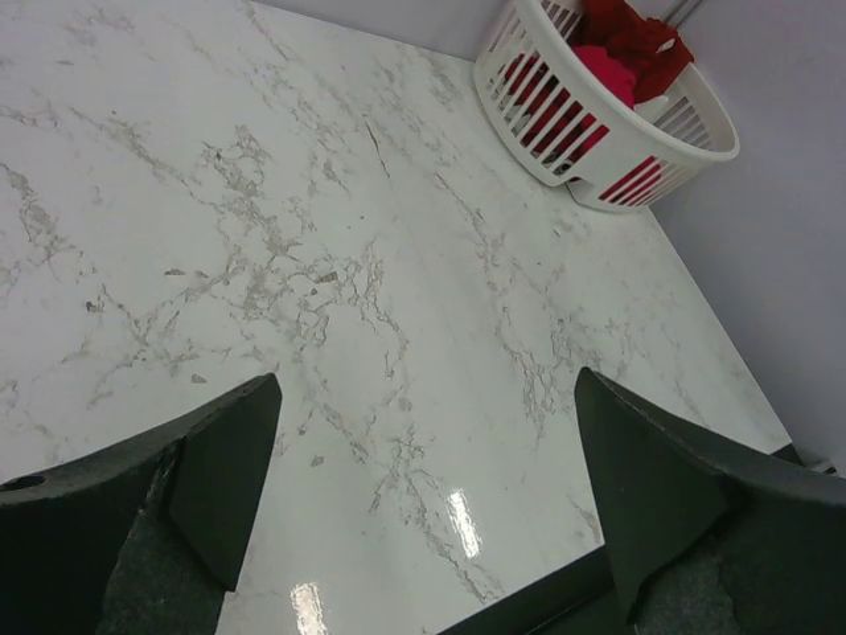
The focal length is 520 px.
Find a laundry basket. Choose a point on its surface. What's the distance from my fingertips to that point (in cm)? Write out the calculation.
Where the fingertips would meet: at (424, 384), depth ≈ 14.9 cm
Laundry basket: at (571, 132), depth ≈ 67.1 cm
Ahead = object depth − fingertip depth = 67.1 − 14.9 = 52.2 cm
Right of the fingertips ≈ 18.6 cm
Down from the fingertips ≈ -26.2 cm
Straight-line distance = √(ahead² + right² + down²) = √(52.2² + 18.6² + (-26.2)²) = 61.3 cm
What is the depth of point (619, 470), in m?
0.115
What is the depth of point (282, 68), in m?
0.590
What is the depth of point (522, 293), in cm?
59.8
